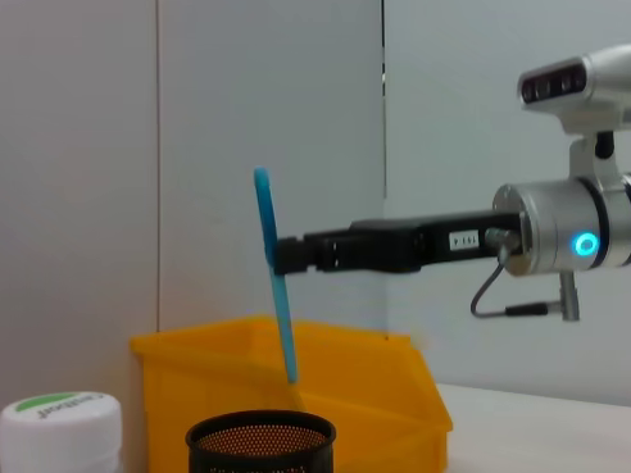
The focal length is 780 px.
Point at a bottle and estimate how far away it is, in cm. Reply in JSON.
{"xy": [53, 433], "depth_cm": 20.0}
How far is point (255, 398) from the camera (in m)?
0.540
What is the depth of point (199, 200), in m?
0.703
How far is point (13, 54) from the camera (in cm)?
54.4
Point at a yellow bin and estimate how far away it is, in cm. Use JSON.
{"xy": [363, 380], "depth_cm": 63.1}
